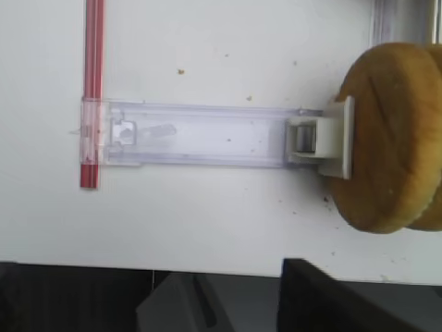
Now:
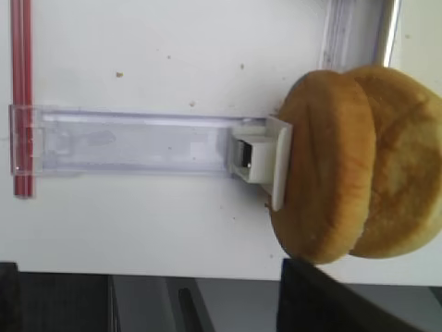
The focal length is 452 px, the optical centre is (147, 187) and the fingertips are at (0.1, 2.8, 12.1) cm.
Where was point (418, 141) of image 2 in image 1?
out of view
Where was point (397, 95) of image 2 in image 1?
out of view
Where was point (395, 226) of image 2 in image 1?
out of view
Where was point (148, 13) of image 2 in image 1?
[208, 15]
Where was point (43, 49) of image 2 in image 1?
[114, 47]
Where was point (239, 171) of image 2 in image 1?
[301, 155]
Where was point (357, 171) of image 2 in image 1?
[431, 115]
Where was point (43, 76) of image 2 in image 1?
[112, 73]
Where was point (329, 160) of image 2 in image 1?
[401, 111]
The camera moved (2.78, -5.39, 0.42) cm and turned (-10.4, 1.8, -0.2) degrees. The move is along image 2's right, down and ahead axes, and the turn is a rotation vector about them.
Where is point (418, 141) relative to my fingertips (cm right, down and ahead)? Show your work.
In image 1: out of view, so can't triangulate
Depth by eye ≈ 18.5 cm
Right of the camera = (x − centre x) × depth ÷ focal length = (418 − 147) × 18.5 ÷ 452 = 11.1 cm
Down from the camera = (y − centre y) × depth ÷ focal length = (141 − 187) × 18.5 ÷ 452 = -1.9 cm
Offset = (right, down, depth) − fingertips = (11.1, -1.9, 18.5) − (0.1, 2.8, 12.1) = (11.0, -4.7, 6.4) cm
Is that point where the fingertips would close? no
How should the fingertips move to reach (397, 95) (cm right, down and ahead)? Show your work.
In image 1: out of view, so can't triangulate
Depth by eye ≈ 19.2 cm
Right of the camera = (x − centre x) × depth ÷ focal length = (397 − 147) × 19.2 ÷ 452 = 10.6 cm
Down from the camera = (y − centre y) × depth ÷ focal length = (95 − 187) × 19.2 ÷ 452 = -3.9 cm
Offset = (right, down, depth) − fingertips = (10.6, -3.9, 19.2) − (0.1, 2.8, 12.1) = (10.5, -6.7, 7.1) cm
Is that point where the fingertips would close? no
